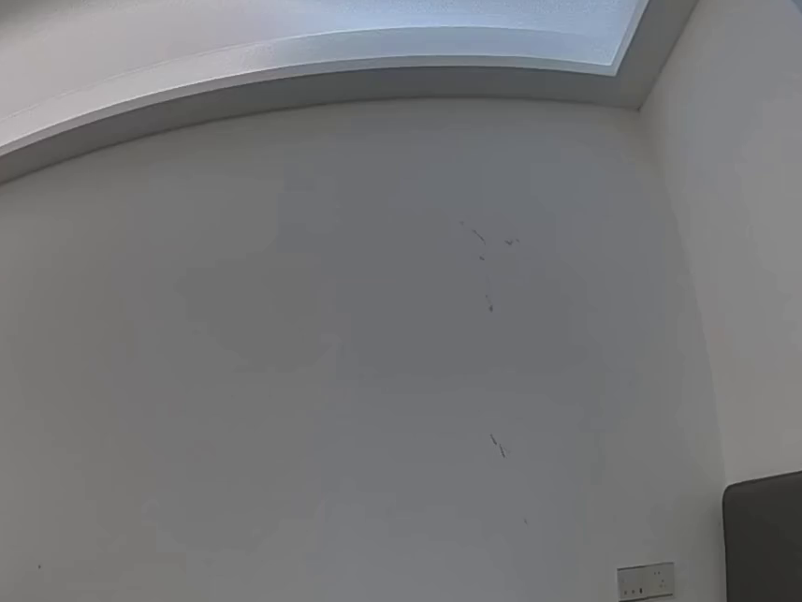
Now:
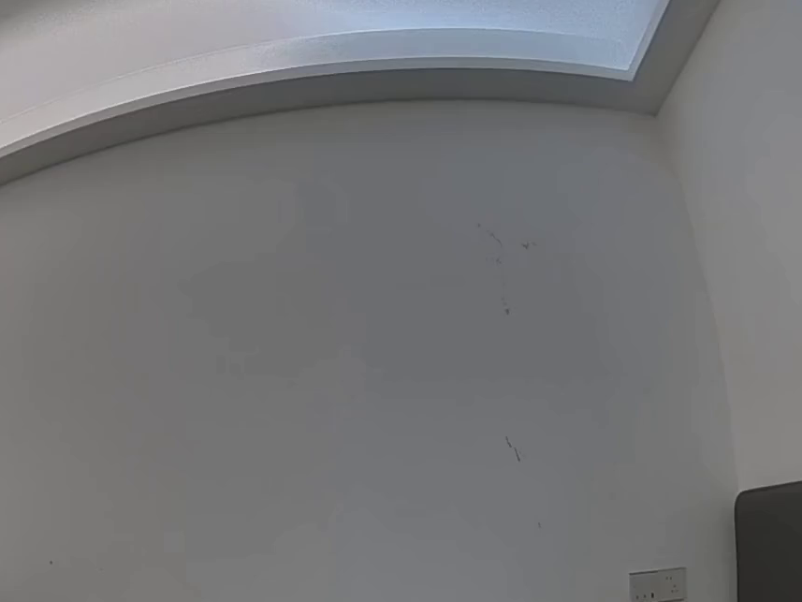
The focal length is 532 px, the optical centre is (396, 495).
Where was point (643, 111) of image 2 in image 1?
[626, 107]
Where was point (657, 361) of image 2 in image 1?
[643, 357]
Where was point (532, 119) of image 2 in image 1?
[516, 117]
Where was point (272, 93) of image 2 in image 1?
[257, 94]
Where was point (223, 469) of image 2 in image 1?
[210, 470]
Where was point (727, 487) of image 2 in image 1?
[714, 481]
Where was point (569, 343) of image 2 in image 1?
[554, 339]
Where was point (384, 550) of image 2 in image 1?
[371, 549]
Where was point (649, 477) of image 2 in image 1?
[637, 473]
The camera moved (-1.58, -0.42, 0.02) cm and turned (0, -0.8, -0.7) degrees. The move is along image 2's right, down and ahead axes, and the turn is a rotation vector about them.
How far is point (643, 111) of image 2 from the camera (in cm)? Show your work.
Same point in image 1: (626, 107)
Lens distortion: too large to triangulate
Estimated depth ≈ 145.7 cm
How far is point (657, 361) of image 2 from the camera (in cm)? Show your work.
Same point in image 1: (643, 357)
Lens distortion: too large to triangulate
Estimated depth ≈ 139.3 cm
